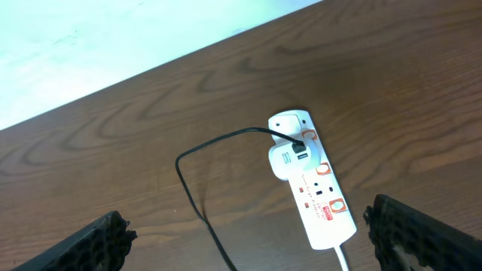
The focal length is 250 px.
Is the white adapter @ x=302, y=166 leftward or rightward of the gripper? right
How much more forward travel do the fingers need to be level with the white adapter @ x=302, y=166? Give it in centimetres. Just the number. 21.0
